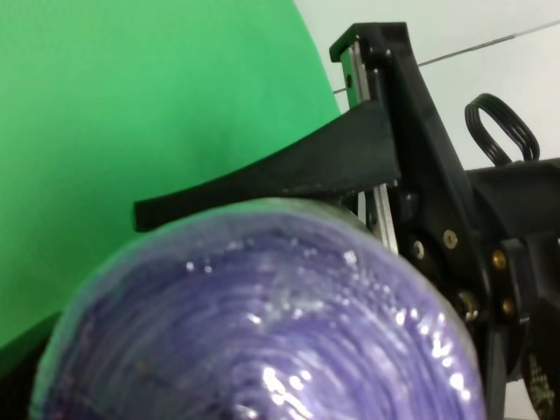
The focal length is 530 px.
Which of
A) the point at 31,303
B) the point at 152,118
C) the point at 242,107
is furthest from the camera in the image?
the point at 242,107

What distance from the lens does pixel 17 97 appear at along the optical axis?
32.1 centimetres

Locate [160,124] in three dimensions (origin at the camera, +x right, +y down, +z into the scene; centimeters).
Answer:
(-8.6, -6.0, 38.6)

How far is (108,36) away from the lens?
0.366m

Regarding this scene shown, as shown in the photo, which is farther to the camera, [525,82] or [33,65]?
[525,82]

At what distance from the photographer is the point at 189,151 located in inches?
15.84

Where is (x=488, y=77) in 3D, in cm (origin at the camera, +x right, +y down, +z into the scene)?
(19.1, -11.8, 48.8)

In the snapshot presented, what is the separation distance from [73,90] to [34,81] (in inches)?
0.95

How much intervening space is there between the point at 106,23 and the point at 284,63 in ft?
0.592

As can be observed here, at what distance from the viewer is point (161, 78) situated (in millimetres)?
391

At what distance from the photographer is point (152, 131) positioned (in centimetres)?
38.1

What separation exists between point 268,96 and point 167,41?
0.108 meters

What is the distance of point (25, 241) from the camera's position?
322mm

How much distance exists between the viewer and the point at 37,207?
32.5 centimetres

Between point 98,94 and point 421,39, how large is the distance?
30.0cm

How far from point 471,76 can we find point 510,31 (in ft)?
0.159

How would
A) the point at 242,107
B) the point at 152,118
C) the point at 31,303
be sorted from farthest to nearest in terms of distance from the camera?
1. the point at 242,107
2. the point at 152,118
3. the point at 31,303

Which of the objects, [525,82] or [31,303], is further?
[525,82]

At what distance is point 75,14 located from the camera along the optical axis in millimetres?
350

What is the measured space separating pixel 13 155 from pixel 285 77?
0.846ft

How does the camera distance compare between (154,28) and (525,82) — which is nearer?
(154,28)

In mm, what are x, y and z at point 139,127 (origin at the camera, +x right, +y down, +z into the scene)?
(-98, -56, 374)

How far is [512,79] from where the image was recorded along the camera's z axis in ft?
1.578
